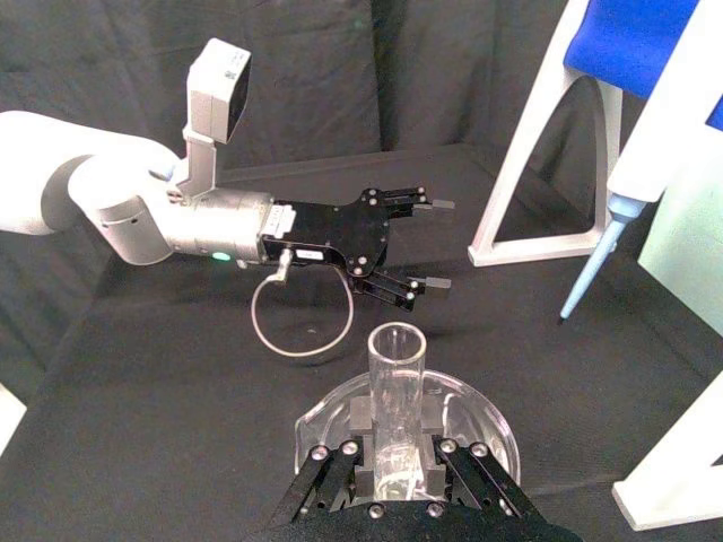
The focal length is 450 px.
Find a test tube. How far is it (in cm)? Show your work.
Pixel: (398, 344)
Endpoints: (371, 411), (420, 411)
Span in pixels = 420 - 371 = 49 px
Actual span ~ 1.6 cm
Distance from the camera = focal length * actual span / span in pixels = 450 * 1.6 / 49 = 14.7 cm
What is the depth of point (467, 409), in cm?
18.1
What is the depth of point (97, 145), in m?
0.371
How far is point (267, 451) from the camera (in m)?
0.328
